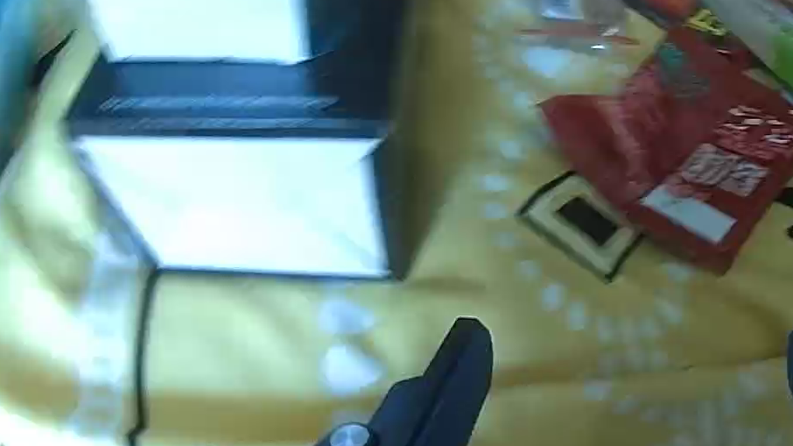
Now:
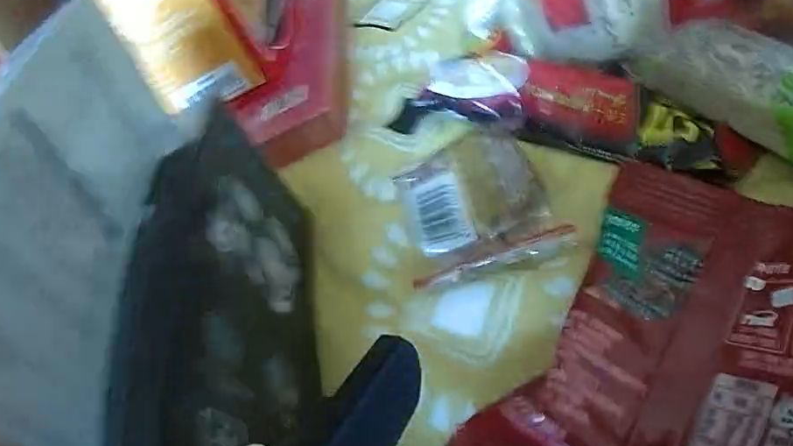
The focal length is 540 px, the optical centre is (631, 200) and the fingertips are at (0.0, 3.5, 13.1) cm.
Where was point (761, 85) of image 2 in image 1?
[771, 22]
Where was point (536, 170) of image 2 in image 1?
[615, 9]
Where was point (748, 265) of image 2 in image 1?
[735, 103]
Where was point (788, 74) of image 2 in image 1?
[789, 26]
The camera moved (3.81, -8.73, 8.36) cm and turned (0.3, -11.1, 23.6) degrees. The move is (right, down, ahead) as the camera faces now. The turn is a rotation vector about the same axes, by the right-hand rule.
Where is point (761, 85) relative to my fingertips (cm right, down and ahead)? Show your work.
Match in image 1: (771, 22)
Lens distortion: too large to triangulate
Estimated depth ≈ 16.6 cm
Right of the camera ≈ 4.1 cm
Down from the camera ≈ -3.7 cm
From the fingertips = (right, down, depth) - fingertips = (4.1, -3.7, 16.6) - (0.0, 3.5, 13.1) = (4.1, -7.2, 3.5) cm
Would the fingertips close on that exact spot? no
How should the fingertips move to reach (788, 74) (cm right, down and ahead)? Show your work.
Match in image 1: (789, 26)
Lens distortion: too large to triangulate
Estimated depth ≈ 16.6 cm
Right of the camera ≈ 5.1 cm
Down from the camera ≈ -4.1 cm
From the fingertips = (right, down, depth) - fingertips = (5.1, -4.1, 16.6) - (0.0, 3.5, 13.1) = (5.1, -7.6, 3.5) cm
Would the fingertips close on that exact spot? no
